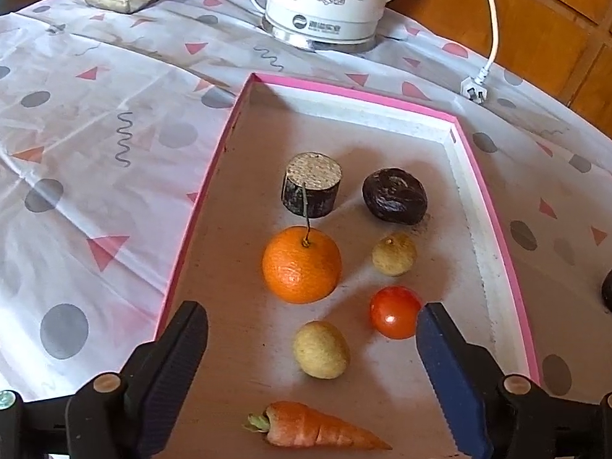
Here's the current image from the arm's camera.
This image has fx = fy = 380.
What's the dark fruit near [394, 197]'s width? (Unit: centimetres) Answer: Approx. 4.5 cm
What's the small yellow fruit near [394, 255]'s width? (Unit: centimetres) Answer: Approx. 2.6 cm
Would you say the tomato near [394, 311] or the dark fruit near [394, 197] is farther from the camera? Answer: The dark fruit
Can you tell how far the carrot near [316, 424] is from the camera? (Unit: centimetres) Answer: Approx. 14.0 cm
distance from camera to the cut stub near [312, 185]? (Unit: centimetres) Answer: Approx. 22.5 cm
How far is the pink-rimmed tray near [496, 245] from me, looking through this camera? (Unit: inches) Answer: Approx. 8.9 in
